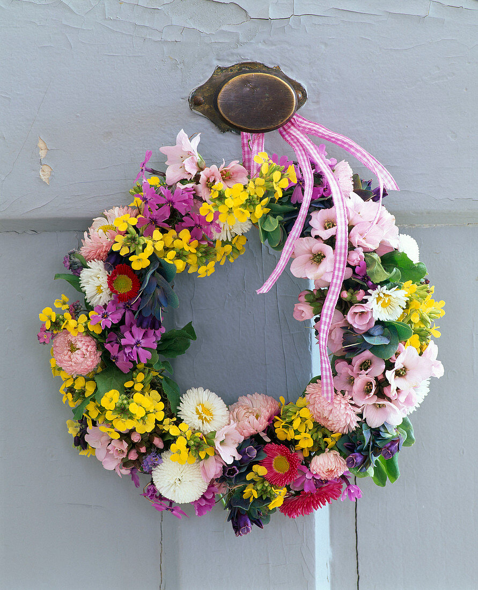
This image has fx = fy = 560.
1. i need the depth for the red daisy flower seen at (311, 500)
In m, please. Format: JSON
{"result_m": 0.40}
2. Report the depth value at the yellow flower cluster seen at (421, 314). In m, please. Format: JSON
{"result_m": 0.38}
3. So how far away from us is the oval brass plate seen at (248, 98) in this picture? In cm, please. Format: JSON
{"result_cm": 37}
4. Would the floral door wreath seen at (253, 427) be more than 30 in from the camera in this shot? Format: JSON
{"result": false}
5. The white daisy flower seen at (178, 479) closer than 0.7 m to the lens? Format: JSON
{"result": true}
